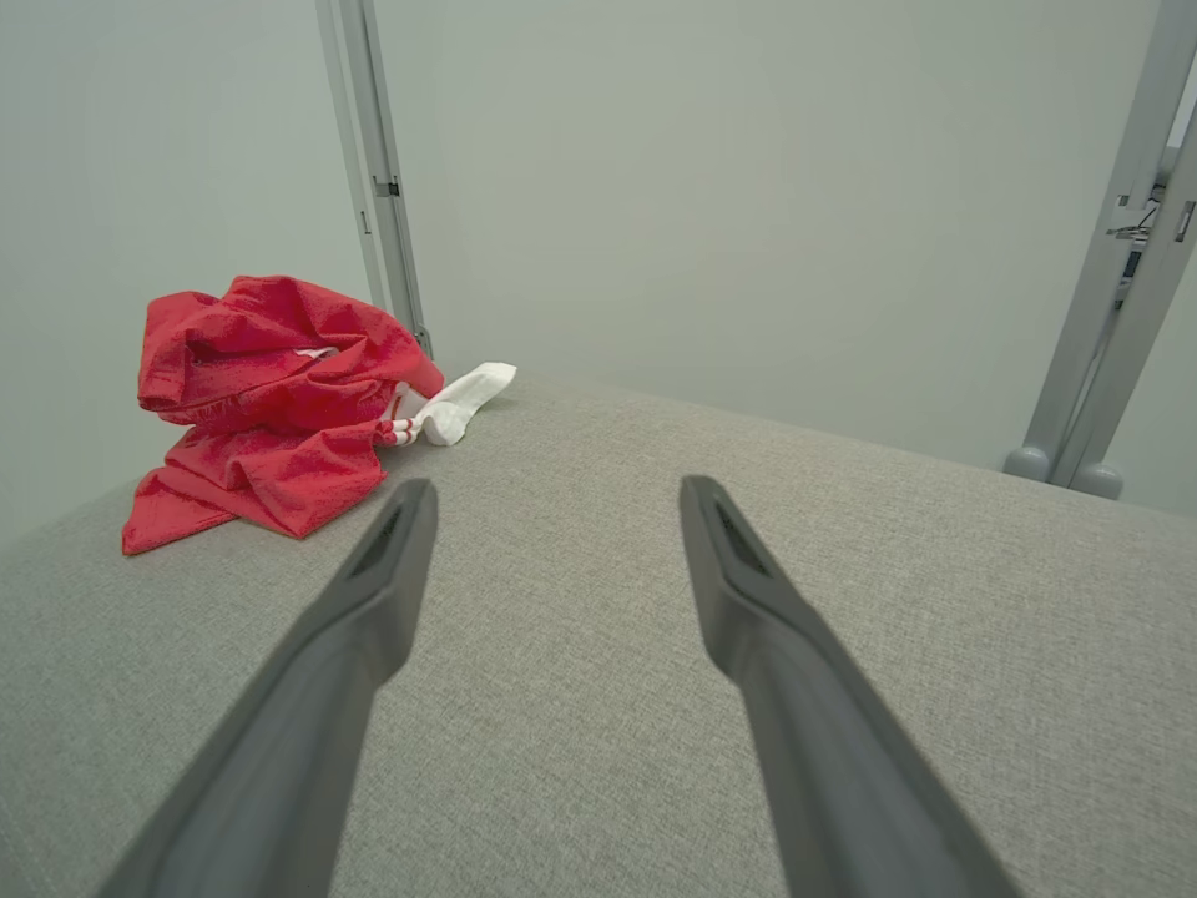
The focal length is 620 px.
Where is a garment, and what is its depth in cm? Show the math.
Position in the image: (283, 366)
Edges: (162, 418), (505, 385)
Size in the image = sqrt((505 - 162)**2 + (418 - 385)**2) = 345 px
Physical size ~ 24.5 cm
Depth = focal length * physical size / size in the image = 620 * 24.5 / 345 = 44.0 cm
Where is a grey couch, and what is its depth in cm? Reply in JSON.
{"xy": [1087, 637], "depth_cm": 26.1}
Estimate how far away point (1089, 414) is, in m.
0.614
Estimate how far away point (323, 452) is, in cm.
38.3
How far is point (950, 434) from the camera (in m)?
0.707
